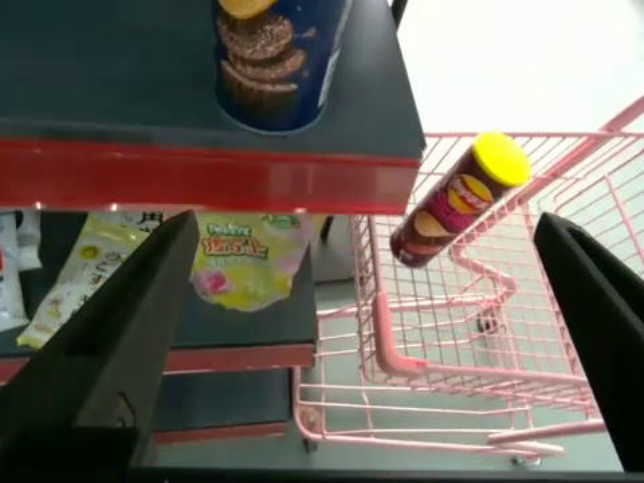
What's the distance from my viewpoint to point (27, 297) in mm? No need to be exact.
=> 583
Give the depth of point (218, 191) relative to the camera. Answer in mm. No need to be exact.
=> 258
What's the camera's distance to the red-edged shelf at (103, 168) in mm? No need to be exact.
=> 238
